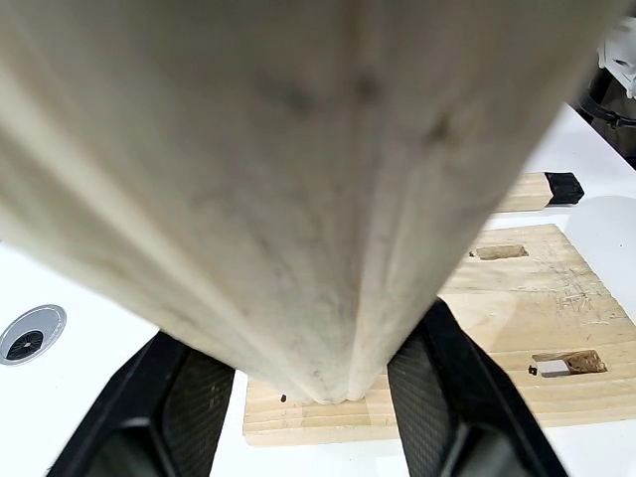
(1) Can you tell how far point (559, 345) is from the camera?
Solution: Point (559, 345) sits about 16.6 cm away.
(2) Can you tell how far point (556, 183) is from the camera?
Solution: Point (556, 183) sits about 27.7 cm away.
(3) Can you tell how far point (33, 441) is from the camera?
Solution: Point (33, 441) sits about 20.2 cm away.
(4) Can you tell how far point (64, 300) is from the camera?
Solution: Point (64, 300) sits about 27.8 cm away.
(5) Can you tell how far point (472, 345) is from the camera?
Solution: Point (472, 345) sits about 6.3 cm away.
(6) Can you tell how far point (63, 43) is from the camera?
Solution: Point (63, 43) sits about 3.0 cm away.
